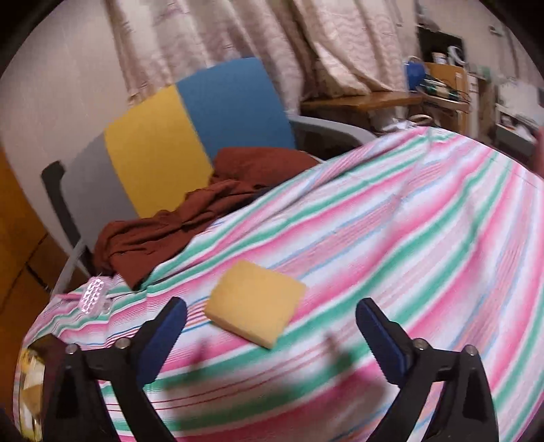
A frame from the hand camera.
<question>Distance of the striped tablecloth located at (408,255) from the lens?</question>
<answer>It's about 17.3 centimeters away.</answer>
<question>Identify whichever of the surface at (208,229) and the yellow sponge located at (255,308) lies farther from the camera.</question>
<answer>The surface at (208,229) is deeper.</answer>
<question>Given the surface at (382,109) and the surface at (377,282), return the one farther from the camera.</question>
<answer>The surface at (382,109), it's more distant.</answer>
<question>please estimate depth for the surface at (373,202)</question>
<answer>I'd estimate 24.6 centimeters.</answer>
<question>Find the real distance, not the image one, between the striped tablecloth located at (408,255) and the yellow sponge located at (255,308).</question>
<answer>Around 15.3 centimeters, point to point.</answer>
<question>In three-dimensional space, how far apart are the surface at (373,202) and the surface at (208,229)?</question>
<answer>That's roughly 23.1 centimeters.</answer>
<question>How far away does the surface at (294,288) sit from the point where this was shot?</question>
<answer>Depth: 18.1 centimeters.</answer>
